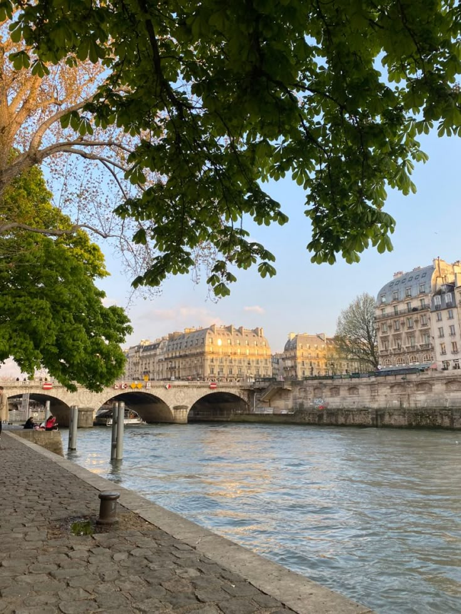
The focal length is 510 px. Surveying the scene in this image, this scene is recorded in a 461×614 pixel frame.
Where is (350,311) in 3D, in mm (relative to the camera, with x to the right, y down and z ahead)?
(14999, 548, 64062)

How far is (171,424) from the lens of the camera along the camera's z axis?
63.8 meters

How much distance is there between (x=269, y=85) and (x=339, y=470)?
48.8 feet

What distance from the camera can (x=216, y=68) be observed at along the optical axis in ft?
16.4

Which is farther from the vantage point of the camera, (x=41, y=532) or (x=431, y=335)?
(x=431, y=335)

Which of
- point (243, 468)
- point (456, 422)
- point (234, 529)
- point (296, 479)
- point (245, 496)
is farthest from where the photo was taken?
point (456, 422)

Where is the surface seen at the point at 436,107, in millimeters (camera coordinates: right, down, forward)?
(1629, -1572, 4043)

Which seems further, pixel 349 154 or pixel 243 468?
pixel 243 468

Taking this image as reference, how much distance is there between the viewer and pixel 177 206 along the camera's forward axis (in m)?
6.52

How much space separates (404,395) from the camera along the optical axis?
165 feet

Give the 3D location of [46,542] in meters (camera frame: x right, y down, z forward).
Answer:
(-1.70, 2.18, 4.75)

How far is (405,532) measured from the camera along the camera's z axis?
8.19 meters

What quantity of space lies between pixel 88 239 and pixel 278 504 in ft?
42.3

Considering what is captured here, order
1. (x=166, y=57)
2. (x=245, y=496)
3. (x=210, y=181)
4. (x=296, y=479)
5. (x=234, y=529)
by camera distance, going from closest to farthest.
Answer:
(x=166, y=57), (x=210, y=181), (x=234, y=529), (x=245, y=496), (x=296, y=479)

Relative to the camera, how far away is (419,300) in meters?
69.6

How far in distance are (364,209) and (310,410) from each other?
50616 millimetres

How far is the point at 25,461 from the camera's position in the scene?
11484 mm

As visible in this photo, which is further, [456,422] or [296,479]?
[456,422]

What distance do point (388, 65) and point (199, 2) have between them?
1897mm

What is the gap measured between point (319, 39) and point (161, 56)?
169 centimetres

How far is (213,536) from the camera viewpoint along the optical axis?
16.3 ft

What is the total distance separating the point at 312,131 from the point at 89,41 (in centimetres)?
235

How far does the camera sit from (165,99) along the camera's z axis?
18.3 feet
